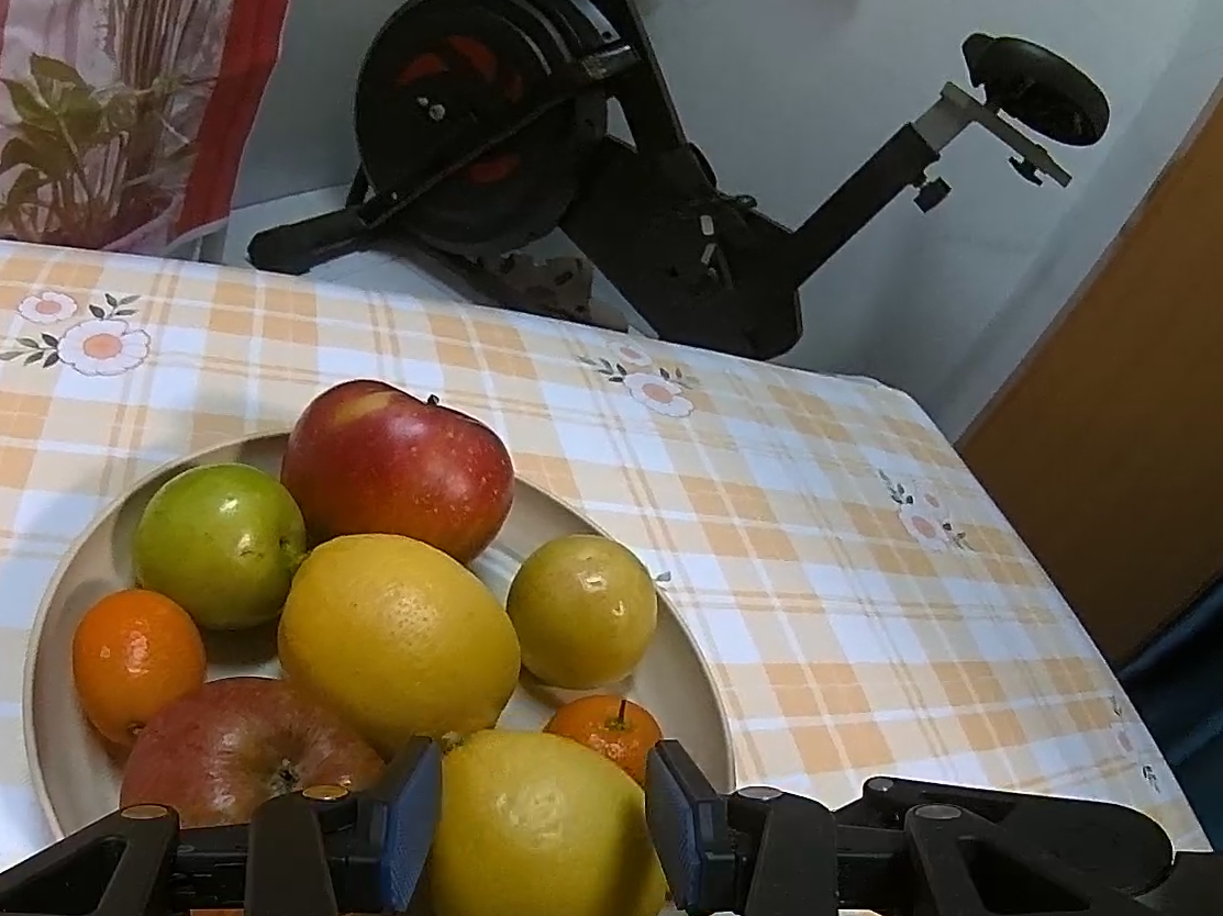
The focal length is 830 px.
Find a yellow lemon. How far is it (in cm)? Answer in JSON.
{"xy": [546, 848], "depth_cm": 14.9}
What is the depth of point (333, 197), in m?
1.447
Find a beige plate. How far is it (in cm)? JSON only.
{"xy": [684, 667], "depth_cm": 25.9}
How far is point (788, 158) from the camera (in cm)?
120.8
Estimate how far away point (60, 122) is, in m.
0.572
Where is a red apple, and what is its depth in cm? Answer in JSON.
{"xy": [398, 469], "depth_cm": 21.8}
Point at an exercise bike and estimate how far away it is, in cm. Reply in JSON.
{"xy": [612, 140], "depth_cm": 110.6}
